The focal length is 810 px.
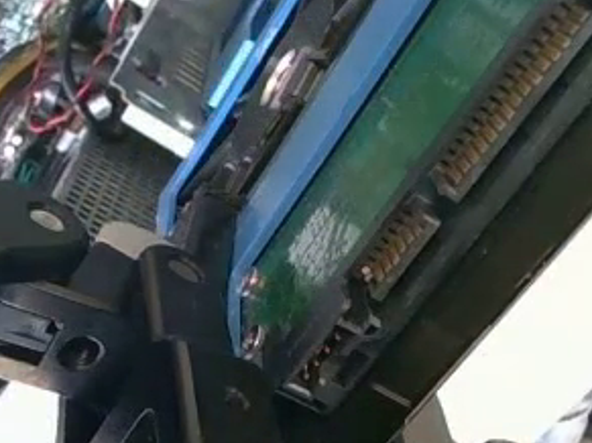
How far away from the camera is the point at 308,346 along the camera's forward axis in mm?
108

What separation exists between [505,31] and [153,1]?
0.688 feet

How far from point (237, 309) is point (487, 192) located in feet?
0.155

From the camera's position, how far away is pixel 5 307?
0.330 ft

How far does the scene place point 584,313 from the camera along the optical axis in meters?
0.538

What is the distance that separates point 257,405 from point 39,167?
0.362 metres

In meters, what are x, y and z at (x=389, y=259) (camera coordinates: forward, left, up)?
(0.104, -0.012, -0.005)

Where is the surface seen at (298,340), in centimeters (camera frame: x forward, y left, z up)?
(11.0, 0.0, -1.6)

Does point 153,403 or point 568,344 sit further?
point 568,344

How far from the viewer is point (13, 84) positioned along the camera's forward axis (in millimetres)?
359

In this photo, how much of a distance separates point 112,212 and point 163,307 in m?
0.291

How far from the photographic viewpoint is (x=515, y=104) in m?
0.096

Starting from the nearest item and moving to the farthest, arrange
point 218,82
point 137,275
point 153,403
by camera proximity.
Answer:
point 153,403 → point 137,275 → point 218,82

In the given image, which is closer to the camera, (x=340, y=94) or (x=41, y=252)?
(x=41, y=252)

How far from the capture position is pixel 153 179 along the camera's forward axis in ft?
1.294

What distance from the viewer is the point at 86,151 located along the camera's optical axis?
1.253 feet

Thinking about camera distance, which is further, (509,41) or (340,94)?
(340,94)

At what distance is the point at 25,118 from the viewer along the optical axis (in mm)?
378

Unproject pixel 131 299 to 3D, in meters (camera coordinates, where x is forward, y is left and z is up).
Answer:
(0.111, 0.023, -0.011)

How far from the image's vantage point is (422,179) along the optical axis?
102mm

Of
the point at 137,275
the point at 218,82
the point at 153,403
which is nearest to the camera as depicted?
the point at 153,403

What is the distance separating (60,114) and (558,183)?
35.2cm

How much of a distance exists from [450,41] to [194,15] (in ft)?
0.704
